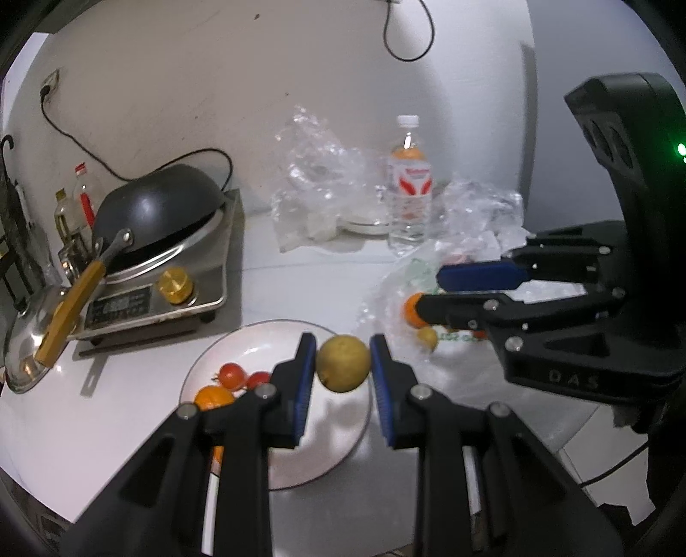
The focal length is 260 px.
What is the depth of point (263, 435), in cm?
6.1
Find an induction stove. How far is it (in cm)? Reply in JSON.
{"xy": [171, 291], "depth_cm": 23.9}
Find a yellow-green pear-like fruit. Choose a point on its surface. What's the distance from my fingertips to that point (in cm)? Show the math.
Where the fingertips would meet: pixel (340, 345), depth ≈ 13.1 cm
Yellow-green pear-like fruit: pixel (343, 363), depth ≈ 10.3 cm
Ahead = object depth − fingertip depth = 10.3 − 13.1 = -2.8 cm
Right of the fingertips ≈ 0.1 cm
Down from the fingertips ≈ 0.1 cm
Distance = √(ahead² + right² + down²) = √((-2.8)² + 0.1² + 0.1²) = 2.8 cm
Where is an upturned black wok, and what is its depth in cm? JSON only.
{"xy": [158, 205], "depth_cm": 33.5}
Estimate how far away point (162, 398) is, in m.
0.220
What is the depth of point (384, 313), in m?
0.256
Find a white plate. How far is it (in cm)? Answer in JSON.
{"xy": [335, 428], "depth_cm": 19.6}
